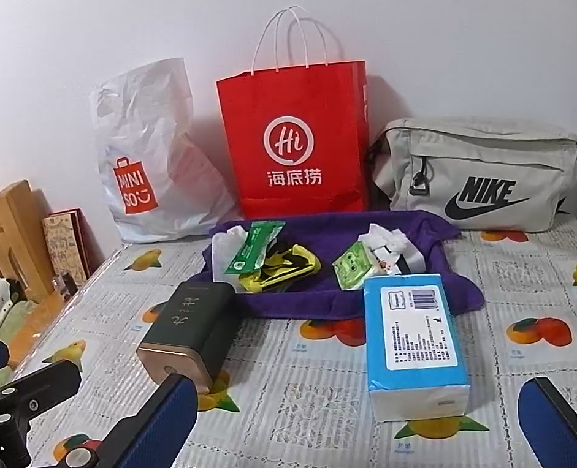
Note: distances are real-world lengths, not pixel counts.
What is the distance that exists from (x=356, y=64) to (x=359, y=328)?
1.344 ft

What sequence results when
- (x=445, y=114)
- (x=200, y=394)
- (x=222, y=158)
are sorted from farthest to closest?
1. (x=222, y=158)
2. (x=445, y=114)
3. (x=200, y=394)

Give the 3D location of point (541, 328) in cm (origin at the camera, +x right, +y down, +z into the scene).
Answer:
(29.6, 10.8, 36.3)

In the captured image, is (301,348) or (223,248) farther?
(223,248)

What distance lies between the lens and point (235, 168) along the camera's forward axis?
0.671m

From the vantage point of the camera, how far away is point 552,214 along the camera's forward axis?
20.93 inches

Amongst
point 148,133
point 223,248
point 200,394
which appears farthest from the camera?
point 148,133

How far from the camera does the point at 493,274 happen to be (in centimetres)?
47.5

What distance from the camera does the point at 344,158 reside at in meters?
0.601

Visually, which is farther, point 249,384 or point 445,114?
point 445,114

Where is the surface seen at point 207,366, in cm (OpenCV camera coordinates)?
(-8.9, 13.6, 37.4)

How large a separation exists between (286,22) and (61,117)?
2.066 feet

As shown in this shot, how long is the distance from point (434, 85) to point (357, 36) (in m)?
0.169

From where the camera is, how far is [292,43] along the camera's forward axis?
64.7cm

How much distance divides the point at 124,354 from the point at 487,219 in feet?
1.919

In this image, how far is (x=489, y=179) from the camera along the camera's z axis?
20.87 inches

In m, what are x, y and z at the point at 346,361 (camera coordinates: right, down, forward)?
(0.061, 0.139, 0.393)

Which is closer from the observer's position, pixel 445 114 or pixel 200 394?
pixel 200 394

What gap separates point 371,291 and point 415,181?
0.876ft

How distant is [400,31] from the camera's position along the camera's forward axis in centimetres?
59.2

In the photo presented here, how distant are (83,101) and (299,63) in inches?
21.49

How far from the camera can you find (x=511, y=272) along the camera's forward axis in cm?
46.9

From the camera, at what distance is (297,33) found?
25.09 inches
